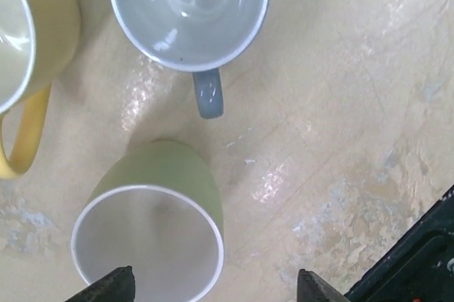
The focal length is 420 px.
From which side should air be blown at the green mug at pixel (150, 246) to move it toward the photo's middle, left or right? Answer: Left
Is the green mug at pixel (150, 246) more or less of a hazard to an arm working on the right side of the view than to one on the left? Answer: Less
